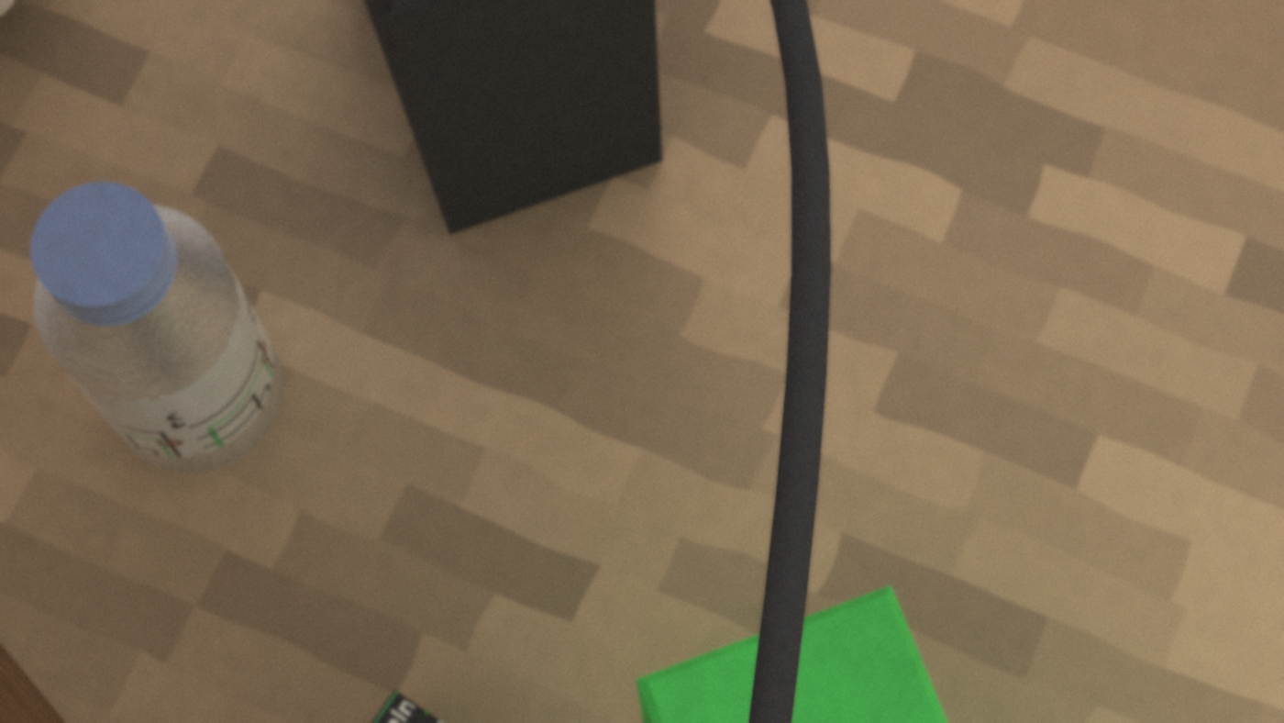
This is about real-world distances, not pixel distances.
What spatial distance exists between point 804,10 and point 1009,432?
0.21 meters

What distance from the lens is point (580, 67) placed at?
54.5 centimetres

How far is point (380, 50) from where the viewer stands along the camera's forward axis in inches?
24.77

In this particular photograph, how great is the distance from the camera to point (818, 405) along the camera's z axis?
35.4 centimetres

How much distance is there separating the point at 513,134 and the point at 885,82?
117 mm

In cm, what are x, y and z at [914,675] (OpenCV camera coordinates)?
(5.7, 6.6, 46.7)

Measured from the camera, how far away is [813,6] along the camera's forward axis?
24.80 inches

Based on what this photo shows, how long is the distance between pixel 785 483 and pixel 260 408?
26.1cm

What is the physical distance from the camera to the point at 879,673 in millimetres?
467

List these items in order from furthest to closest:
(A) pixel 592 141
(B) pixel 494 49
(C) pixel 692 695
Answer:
(A) pixel 592 141
(B) pixel 494 49
(C) pixel 692 695

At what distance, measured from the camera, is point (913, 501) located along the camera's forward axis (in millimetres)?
582

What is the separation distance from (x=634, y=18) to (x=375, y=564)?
15.8 cm

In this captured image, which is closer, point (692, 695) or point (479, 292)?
point (692, 695)

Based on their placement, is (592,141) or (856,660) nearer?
(856,660)

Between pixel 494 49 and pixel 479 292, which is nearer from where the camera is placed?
pixel 494 49

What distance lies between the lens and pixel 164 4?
25.04 inches

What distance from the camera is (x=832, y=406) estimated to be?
1.939ft

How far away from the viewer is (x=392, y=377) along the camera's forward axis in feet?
1.96

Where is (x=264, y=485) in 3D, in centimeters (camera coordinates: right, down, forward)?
(-9.9, 3.3, 58.8)

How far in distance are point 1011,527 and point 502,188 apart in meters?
0.16

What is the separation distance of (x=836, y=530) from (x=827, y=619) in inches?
4.32

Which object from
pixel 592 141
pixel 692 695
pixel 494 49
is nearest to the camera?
pixel 692 695

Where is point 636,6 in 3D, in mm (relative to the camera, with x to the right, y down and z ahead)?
(-1, -83, 527)
